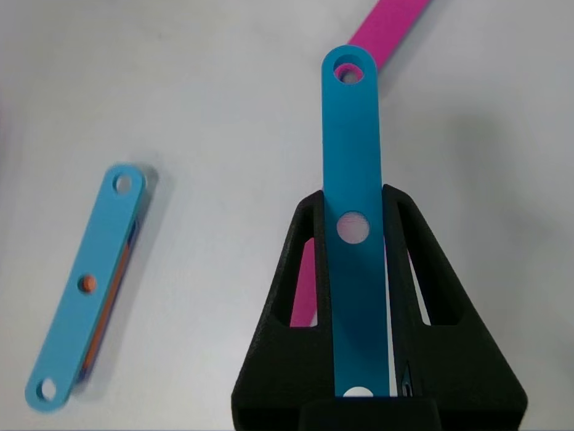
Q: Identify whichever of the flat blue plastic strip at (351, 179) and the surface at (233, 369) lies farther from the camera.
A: surface at (233, 369)
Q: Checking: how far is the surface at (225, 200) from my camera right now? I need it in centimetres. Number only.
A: 20.3
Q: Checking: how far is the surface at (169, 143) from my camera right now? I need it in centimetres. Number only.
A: 21.2
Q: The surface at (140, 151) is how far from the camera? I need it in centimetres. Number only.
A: 21.3
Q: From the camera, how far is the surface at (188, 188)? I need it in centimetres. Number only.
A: 20.7
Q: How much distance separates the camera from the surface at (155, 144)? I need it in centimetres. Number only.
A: 21.3
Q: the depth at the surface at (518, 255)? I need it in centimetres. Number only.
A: 17.9
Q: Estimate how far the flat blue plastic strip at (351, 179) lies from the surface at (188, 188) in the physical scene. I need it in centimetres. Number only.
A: 11.0
